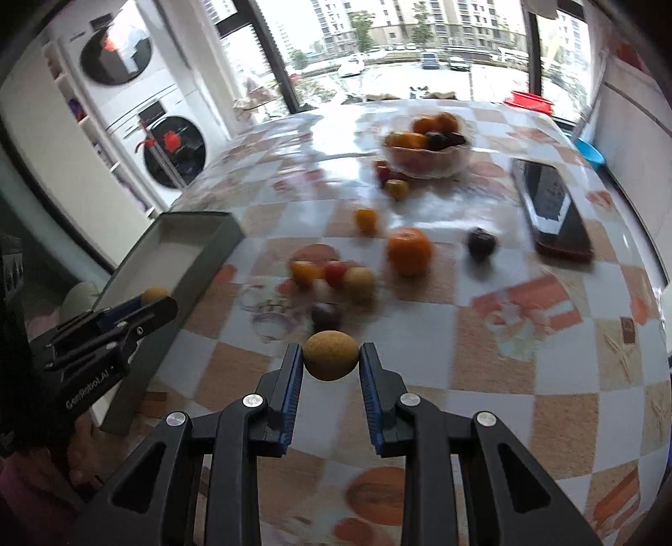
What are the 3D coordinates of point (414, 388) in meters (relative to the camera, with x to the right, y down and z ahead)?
(0.056, 0.066, 0.154)

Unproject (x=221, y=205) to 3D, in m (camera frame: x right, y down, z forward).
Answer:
(-0.172, -0.130, 0.371)

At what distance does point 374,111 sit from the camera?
437 millimetres

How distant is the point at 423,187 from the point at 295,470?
0.962 ft

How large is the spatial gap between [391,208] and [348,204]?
50mm

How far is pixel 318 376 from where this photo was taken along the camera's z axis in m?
0.115

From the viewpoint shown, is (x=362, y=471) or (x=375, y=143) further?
(x=375, y=143)

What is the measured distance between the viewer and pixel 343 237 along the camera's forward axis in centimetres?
24.9

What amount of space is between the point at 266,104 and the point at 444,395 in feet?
6.160

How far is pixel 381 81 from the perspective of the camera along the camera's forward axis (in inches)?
83.74

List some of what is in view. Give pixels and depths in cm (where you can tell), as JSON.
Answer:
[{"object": "tray", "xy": [198, 235], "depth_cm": 33.4}, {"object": "dark phone-like slab", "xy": [552, 206]}, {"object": "red basin", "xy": [527, 101]}]

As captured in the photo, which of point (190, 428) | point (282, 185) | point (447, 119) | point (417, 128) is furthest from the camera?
point (282, 185)

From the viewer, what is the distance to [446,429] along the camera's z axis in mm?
62

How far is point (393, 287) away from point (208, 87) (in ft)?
6.544

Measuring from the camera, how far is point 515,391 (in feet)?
0.420

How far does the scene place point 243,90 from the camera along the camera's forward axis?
1339 mm

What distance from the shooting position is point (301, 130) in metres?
0.464

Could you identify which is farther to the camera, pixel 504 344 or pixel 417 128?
pixel 417 128
